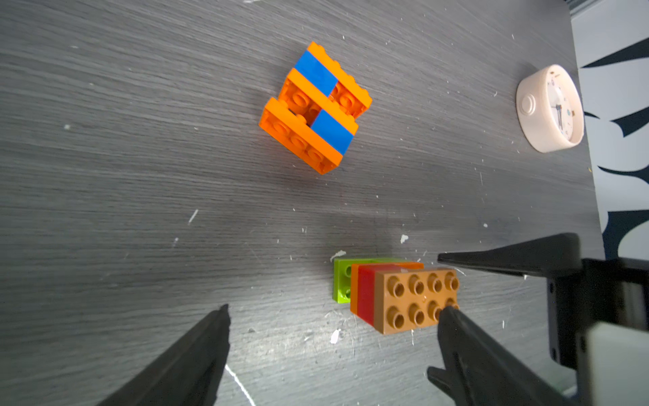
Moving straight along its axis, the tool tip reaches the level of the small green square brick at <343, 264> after 0.080 meters.
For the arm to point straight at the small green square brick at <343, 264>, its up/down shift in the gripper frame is 0.042 meters down.
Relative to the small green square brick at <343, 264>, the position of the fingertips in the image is lower.
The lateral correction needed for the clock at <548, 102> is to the right.
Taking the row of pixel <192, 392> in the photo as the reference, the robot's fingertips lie above it.
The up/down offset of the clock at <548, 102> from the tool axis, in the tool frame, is 0.054 meters up.
